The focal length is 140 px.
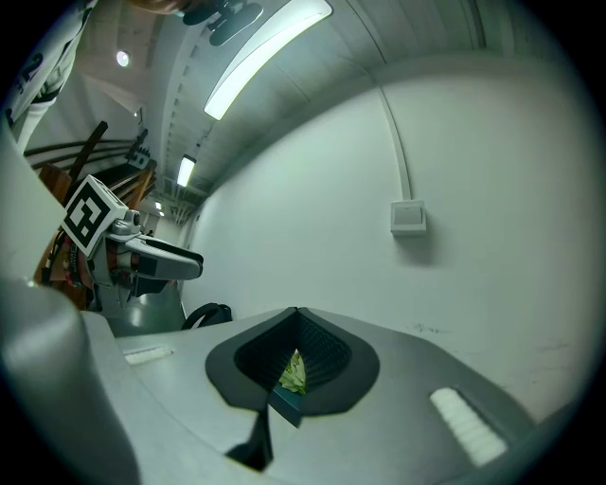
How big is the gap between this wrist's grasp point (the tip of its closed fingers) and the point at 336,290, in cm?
34.2

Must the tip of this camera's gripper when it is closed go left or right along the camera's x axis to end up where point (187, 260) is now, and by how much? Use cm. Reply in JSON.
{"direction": "left", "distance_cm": 12.9}

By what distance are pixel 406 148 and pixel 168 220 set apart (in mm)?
6059

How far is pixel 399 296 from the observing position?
297 mm

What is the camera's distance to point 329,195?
0.532m

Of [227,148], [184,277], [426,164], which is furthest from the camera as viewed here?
[227,148]

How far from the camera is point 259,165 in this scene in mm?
1121

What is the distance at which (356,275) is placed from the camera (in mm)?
387

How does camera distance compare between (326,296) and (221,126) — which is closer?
(326,296)

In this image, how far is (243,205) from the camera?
3.543ft

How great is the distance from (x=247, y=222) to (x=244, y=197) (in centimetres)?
31.2

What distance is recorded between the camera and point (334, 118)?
2.152ft

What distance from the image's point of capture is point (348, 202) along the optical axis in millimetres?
469

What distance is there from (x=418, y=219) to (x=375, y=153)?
31.2cm

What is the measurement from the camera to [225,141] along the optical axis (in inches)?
61.20

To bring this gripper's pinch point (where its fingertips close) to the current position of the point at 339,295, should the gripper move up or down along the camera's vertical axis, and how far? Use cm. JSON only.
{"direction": "down", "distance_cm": 11.2}

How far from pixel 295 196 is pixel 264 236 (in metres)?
0.265

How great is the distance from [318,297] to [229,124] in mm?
1950

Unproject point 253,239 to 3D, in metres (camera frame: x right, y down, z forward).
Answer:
(-0.278, -0.002, 0.817)

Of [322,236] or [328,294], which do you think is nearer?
[328,294]

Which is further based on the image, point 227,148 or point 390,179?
point 227,148

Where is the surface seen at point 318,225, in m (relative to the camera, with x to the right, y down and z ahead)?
(0.067, -0.051, 0.528)

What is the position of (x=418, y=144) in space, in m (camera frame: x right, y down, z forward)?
(0.386, -0.313, 0.340)

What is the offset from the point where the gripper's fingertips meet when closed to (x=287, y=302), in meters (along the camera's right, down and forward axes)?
(-0.044, 0.188, 0.413)

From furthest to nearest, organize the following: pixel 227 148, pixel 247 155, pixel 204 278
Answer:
pixel 227 148 > pixel 247 155 > pixel 204 278

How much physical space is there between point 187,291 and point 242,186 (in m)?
1.937

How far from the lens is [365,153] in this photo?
1.536ft
